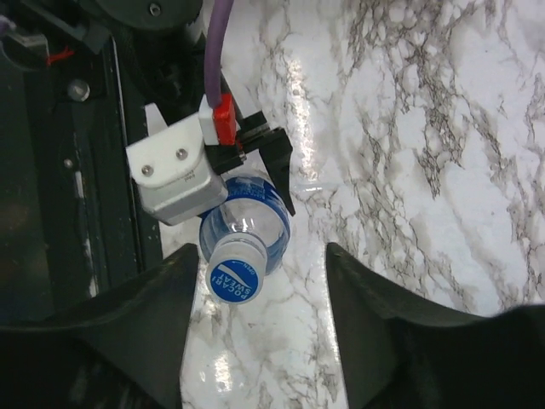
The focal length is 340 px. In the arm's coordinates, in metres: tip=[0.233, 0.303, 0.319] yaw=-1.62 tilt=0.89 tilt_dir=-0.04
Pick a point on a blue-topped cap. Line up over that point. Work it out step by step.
Blue-topped cap: pixel (235, 279)
Where the gripper would land: (264, 242)
Offset right in the picture ≈ -0.014 m
Offset up in the picture ≈ -0.017 m
Picture right, in the arm's axes = (cos(yaw), sin(yaw)) = (cos(-1.62), sin(-1.62)) = (-0.049, -0.999)
Picture up, in the arm's axes = (-sin(yaw), cos(yaw)) = (0.999, -0.049)
Move = offset right × picture right + offset up × picture up = -0.014 × (-0.049, -0.999) + (-0.017) × (0.999, -0.049) = (-0.016, 0.015) m
Target = tip + move = (0.233, 0.303) + (-0.016, 0.015) = (0.217, 0.318) m
Distance to move = √((-0.016)² + 0.015²) = 0.022 m
Lined up before moving (within 0.02 m)? 0.022 ≥ 0.02, so no
